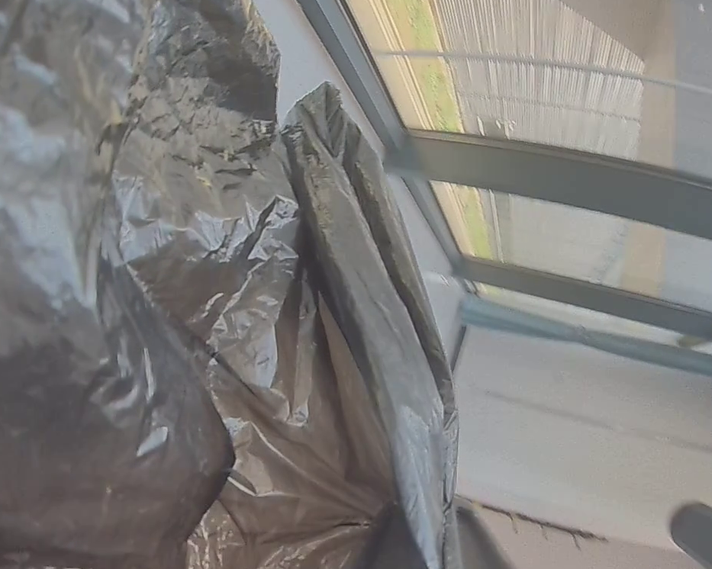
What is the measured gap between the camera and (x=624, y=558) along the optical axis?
2691mm

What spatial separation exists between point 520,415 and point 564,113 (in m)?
2.909

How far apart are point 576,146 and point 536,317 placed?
2.206m

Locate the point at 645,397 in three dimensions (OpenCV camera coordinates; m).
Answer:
(2.541, 0.999, 2.865)

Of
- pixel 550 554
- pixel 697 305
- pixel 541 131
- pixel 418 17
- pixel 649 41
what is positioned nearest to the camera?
pixel 649 41

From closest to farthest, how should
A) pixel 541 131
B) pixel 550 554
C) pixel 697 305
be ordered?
pixel 541 131 < pixel 697 305 < pixel 550 554

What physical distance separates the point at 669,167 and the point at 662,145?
0.125m

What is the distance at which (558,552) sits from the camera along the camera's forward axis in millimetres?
2916

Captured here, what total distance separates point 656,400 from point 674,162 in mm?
2880

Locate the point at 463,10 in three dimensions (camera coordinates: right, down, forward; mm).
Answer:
(226, -632, 783)

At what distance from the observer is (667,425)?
273.9 cm

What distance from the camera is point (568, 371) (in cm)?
316.6

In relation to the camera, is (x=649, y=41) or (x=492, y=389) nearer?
(x=649, y=41)

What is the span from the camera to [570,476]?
2.933m

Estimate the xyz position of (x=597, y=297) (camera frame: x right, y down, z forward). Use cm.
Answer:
(155.2, 7.4, 228.1)

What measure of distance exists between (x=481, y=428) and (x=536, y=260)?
1.784 metres

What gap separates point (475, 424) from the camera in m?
3.307

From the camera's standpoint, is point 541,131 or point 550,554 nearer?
point 541,131

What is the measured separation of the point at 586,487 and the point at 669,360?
1.331 m

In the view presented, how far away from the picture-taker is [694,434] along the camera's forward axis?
262.9cm

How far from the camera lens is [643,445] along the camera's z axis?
9.112ft

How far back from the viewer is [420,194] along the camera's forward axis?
5.601ft

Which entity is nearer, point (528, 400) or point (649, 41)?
point (649, 41)
